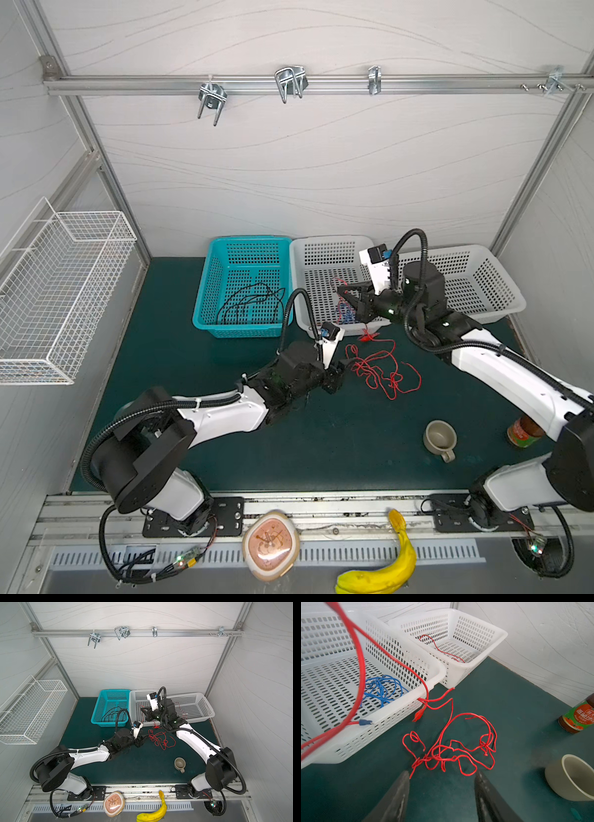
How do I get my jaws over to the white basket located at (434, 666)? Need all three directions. Left: 0.9 cm; up: 4.5 cm; forward: 19.5 cm.
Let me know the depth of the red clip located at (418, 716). 28.2 cm.
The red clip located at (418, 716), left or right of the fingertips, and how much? Left: 4.8 cm.
